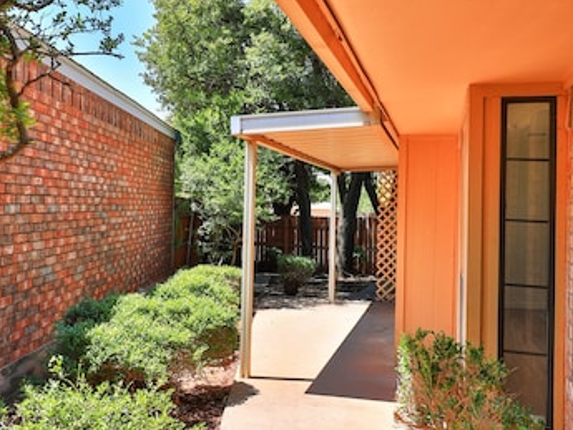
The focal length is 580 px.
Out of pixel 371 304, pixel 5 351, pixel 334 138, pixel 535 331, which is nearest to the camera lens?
pixel 535 331

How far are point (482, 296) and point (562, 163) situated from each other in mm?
1004

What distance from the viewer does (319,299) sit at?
11718 millimetres

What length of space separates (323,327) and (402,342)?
393 cm

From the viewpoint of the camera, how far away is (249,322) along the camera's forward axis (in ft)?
19.4

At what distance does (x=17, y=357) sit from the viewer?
497cm

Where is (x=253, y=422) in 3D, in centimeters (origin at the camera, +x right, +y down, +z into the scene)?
(-26, 163, 452)

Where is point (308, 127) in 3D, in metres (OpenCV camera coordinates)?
(0.20, -0.83, 5.51)

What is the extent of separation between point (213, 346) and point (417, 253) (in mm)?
2581

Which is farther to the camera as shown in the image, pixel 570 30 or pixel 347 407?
pixel 347 407

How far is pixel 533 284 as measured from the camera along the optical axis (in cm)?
395

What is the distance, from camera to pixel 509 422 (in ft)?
9.31

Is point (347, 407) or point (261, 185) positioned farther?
point (261, 185)

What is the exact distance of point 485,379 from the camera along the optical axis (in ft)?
10.2

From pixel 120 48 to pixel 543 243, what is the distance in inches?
117

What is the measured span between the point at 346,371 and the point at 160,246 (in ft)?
19.2

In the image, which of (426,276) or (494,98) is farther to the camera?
(426,276)

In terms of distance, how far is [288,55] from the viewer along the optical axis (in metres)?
12.5

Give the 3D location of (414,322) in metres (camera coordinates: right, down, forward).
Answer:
(1.43, 1.22, 6.59)

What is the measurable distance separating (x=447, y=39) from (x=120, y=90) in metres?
6.26

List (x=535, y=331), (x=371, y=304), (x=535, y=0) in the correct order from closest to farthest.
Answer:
1. (x=535, y=0)
2. (x=535, y=331)
3. (x=371, y=304)

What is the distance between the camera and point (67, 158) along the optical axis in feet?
20.4

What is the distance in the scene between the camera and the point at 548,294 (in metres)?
3.89
